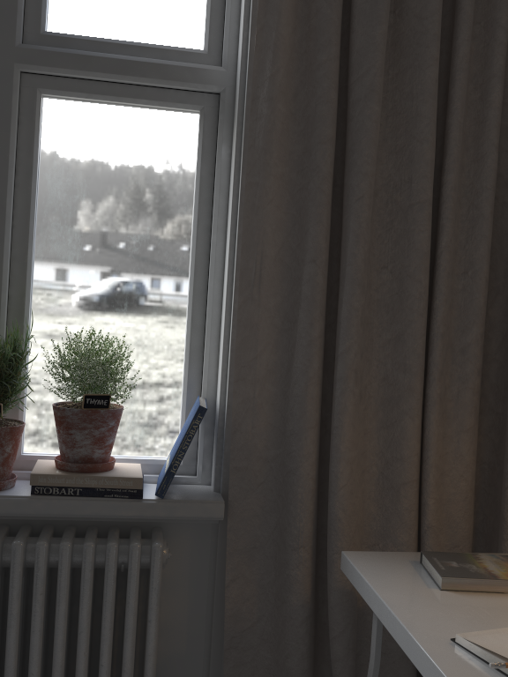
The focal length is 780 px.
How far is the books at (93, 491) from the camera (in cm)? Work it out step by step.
Edge pixels: (31, 489), (142, 494)
Real span ≈ 24.9 cm
Apparent span = √((142 − 31)² + (494 − 489)²) = 111 px
Distance from the camera = focal length × real span ÷ apparent span = 780 × 24.9 ÷ 111 = 175.0 cm
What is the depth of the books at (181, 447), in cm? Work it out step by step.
Edge pixels: (204, 398), (156, 496)
Real span ≈ 24.6 cm
Apparent span = √((204 − 156)² + (496 − 398)²) = 109 px
Distance from the camera = focal length × real span ÷ apparent span = 780 × 24.6 ÷ 109 = 176.0 cm
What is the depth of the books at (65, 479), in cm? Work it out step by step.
Edge pixels: (31, 472), (143, 477)
Real span ≈ 24.9 cm
Apparent span = √((143 − 31)² + (477 − 472)²) = 112 px
Distance from the camera = focal length × real span ÷ apparent span = 780 × 24.9 ÷ 112 = 173.4 cm
